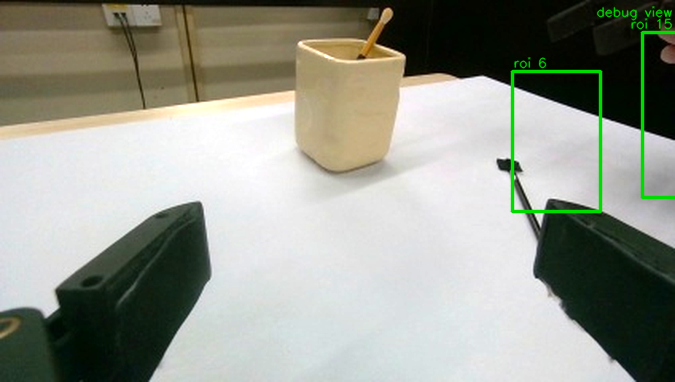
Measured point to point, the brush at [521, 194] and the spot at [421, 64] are 137 cm apart.
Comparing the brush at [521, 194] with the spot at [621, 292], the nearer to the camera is the spot at [621, 292].
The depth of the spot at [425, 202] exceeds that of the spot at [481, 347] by 12 cm.
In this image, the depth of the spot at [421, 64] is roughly 157 cm.
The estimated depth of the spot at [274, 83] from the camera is 164 cm.
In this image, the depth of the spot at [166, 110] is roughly 49 cm.
